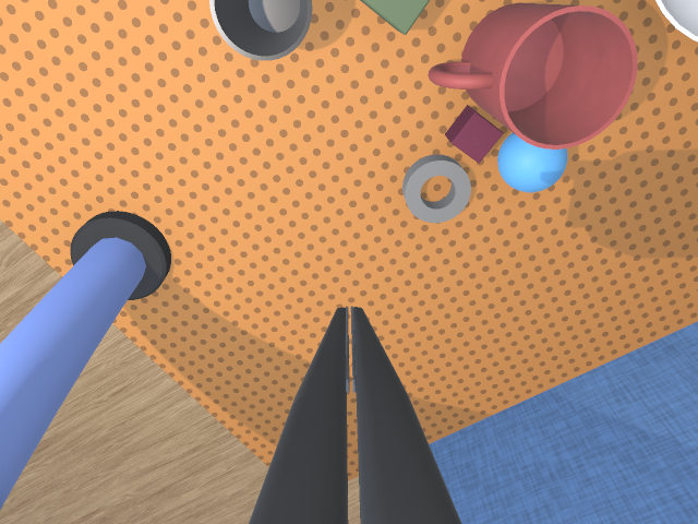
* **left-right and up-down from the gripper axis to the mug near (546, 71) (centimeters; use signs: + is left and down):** (-17.0, -4.1)
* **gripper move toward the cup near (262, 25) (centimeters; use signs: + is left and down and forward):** (6.6, -7.6, 30.2)
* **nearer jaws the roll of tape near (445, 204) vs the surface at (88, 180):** roll of tape
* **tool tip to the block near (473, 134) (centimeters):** 29.8
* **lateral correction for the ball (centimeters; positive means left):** -15.0
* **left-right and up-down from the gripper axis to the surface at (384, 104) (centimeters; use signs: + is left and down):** (-3.4, -1.4)
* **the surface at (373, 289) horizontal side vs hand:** right
